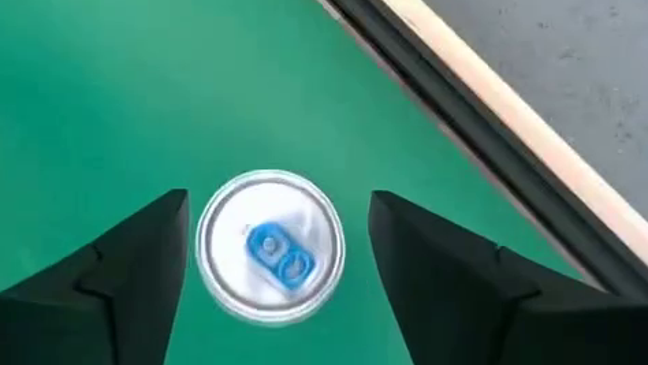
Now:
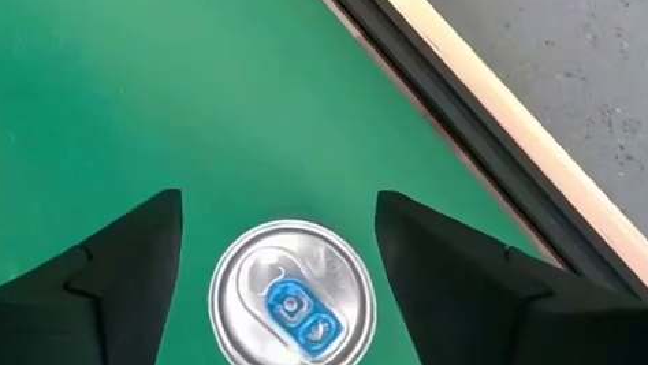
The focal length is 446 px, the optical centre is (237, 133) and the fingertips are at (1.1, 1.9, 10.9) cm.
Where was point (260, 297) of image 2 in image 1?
[242, 239]
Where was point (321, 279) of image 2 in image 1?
[296, 221]
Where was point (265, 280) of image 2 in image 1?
[247, 224]
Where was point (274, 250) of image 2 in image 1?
[254, 198]
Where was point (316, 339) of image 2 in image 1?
[293, 275]
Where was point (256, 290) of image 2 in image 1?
[239, 232]
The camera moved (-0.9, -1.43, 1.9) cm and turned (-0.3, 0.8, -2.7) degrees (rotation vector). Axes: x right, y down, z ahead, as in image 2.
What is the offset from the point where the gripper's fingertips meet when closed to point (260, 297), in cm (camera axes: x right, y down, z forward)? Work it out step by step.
In image 1: (242, 239)
Lens distortion: small
With the camera's turn undone = (242, 239) rotated by (0.3, -0.8, 2.7) degrees = (231, 237)
Parallax in y = 237 - 297 = -60 px
Pixels from centre = 237 - 133 = 104 px
Depth = (focal length · move down - pixels from centre · move ahead) / parallax = (446 · (-1.43) - 104 · 1.9) / (-60) = (-637.78 - 197.6) / (-60) = -835.38 / (-60) = 13.9 cm
Right of the camera = (x - centre x) · depth / focal length = (260 - 237) · 13.9 / 446 = 0.7 cm
Down from the camera = (y - centre y) · depth / focal length = (297 - 133) · 13.9 / 446 = 5.1 cm
Offset = (right, down, depth) - fingertips = (0.7, 5.1, 13.9) - (1.1, 1.9, 10.9) = (-0.4, 3.2, 3.0) cm
Between the fingers? no
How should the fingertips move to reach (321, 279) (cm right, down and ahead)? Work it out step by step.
In image 1: (296, 221)
Lens distortion: small
With the camera's turn undone = (296, 221) rotated by (0.3, -0.8, 2.7) degrees = (285, 221)
Parallax in y = 221 - 279 = -58 px
Pixels from centre = 221 - 133 = 88 px
Depth = (focal length · move down - pixels from centre · move ahead) / parallax = (446 · (-1.43) - 88 · 1.9) / (-58) = (-637.78 - 167.2) / (-58) = -804.98 / (-58) = 13.9 cm
Right of the camera = (x - centre x) · depth / focal length = (321 - 237) · 13.9 / 446 = 2.6 cm
Down from the camera = (y - centre y) · depth / focal length = (279 - 133) · 13.9 / 446 = 4.6 cm
Offset = (right, down, depth) - fingertips = (2.6, 4.6, 13.9) - (1.1, 1.9, 10.9) = (1.5, 2.7, 3.0) cm
Between the fingers? no
